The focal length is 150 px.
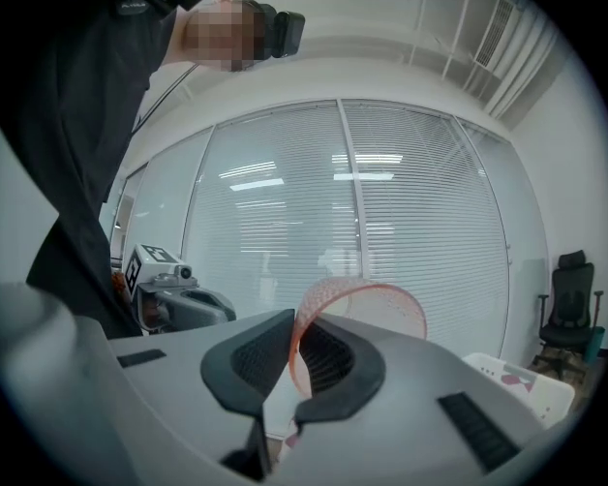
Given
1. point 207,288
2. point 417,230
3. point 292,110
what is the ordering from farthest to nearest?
1. point 292,110
2. point 207,288
3. point 417,230

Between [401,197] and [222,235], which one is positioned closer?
[401,197]

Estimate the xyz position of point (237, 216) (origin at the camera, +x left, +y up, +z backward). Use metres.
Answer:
(0.387, 0.155, -0.803)

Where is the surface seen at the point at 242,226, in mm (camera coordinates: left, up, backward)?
(348, 96, -788)

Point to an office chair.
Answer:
(571, 307)

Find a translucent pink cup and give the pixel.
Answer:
(365,304)

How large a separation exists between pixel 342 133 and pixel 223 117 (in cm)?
118.3

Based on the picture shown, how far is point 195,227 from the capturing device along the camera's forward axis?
0.845 metres

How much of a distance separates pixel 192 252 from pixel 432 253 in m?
1.389

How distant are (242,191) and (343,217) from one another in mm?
614

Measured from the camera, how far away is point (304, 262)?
2.306ft

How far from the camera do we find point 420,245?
61.7cm

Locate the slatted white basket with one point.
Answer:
(520, 379)

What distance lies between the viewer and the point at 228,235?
31.22 inches

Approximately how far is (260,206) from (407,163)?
897 millimetres

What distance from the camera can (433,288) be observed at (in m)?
0.570

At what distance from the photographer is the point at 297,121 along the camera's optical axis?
34.45 inches

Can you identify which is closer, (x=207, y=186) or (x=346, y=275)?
(x=346, y=275)

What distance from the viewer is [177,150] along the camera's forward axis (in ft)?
3.489

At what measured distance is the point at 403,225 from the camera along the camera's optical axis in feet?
2.128
